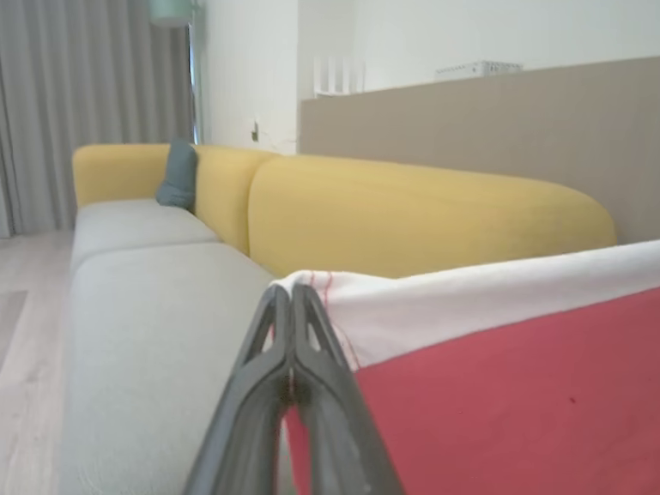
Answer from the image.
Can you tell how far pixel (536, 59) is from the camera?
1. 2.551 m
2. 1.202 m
2
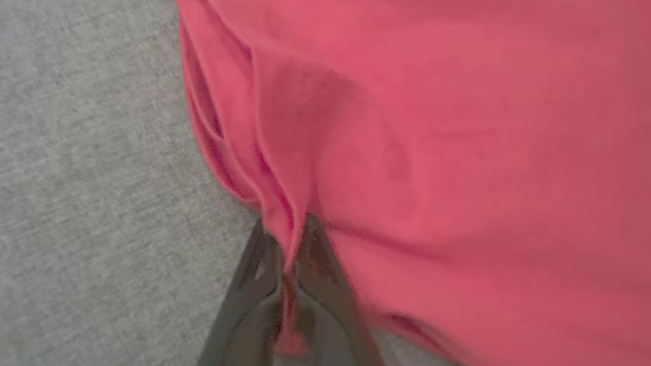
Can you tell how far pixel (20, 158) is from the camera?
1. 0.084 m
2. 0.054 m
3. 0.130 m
1
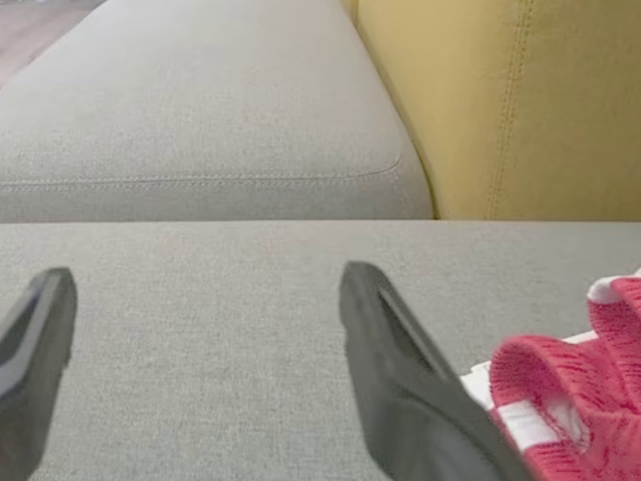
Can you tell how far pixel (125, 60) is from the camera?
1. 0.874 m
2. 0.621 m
1
